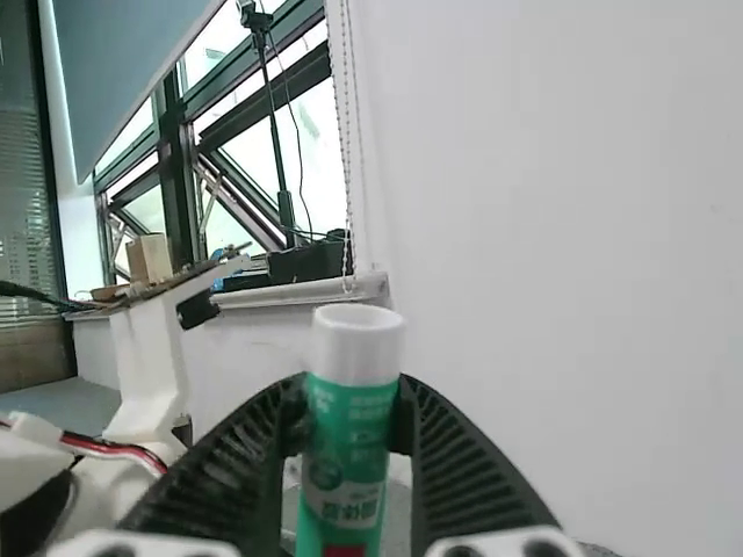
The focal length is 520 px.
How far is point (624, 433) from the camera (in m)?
0.446
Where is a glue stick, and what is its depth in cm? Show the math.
Location: (348, 424)
Endpoints: (310, 429), (388, 435)
Apparent size = √((388 − 310)² + (435 − 429)²) = 78 px
Physical size ≈ 1.8 cm
Distance from the camera = focal length × physical size ÷ apparent size = 520 × 1.8 ÷ 78 = 12.0 cm
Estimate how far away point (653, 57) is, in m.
0.404
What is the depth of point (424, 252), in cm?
59.9
